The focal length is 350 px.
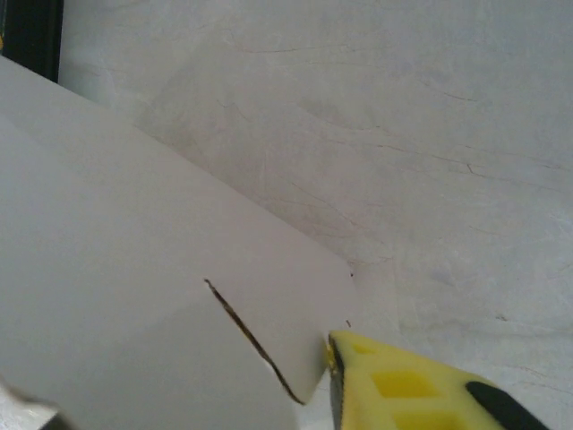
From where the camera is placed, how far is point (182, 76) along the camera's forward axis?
10.02 inches

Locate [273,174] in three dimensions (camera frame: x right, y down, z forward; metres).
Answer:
(-0.006, -0.027, 0.225)

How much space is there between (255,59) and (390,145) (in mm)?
109

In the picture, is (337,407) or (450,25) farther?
(450,25)

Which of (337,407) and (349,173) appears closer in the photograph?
(337,407)

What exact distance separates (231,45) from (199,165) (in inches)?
3.40

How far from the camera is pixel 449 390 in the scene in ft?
0.202

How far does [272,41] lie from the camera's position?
9.17 inches

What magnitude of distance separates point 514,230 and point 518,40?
101 mm

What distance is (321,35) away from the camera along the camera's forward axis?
22.2 cm

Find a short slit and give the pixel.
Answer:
(251, 339)

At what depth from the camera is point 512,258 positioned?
17.8 cm

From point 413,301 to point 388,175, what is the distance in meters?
0.072

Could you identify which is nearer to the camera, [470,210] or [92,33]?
[470,210]

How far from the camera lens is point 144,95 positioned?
0.867ft

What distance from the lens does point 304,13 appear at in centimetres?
22.7

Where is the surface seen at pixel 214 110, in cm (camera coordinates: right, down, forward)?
(-4.7, -7.3, 24.3)

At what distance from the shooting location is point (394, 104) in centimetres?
20.4
